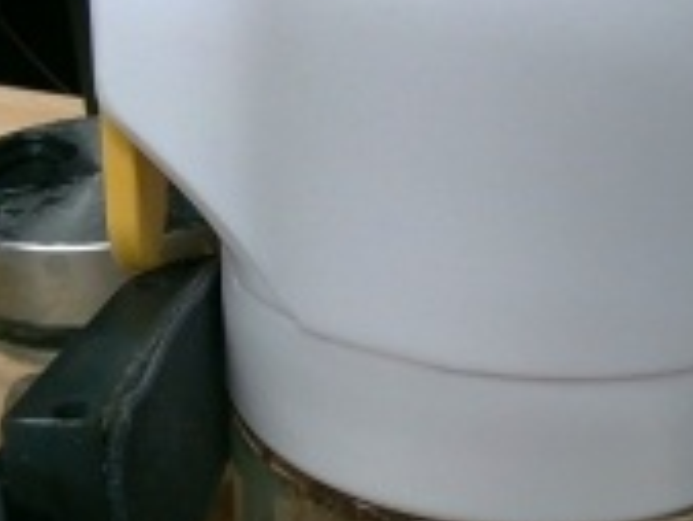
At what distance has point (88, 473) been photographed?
6.5cm

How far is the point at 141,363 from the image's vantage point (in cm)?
7.2

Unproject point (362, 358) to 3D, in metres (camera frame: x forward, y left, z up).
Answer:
(0.068, -0.001, -0.008)

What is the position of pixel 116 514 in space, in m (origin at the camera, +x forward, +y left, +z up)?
(0.066, 0.016, -0.018)

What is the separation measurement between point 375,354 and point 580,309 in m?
0.02

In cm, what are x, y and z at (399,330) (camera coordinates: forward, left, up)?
(6.6, -0.4, -0.5)

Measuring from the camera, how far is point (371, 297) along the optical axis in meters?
0.07

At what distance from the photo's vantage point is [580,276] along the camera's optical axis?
0.06 m

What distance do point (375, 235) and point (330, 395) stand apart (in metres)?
0.01

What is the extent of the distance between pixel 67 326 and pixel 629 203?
0.268 ft

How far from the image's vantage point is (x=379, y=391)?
6.9cm

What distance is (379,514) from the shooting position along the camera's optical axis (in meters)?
0.07

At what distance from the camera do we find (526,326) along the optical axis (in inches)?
2.48

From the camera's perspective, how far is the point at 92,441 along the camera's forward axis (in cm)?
6.4

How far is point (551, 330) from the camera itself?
63 mm

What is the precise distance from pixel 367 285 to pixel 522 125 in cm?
1.7
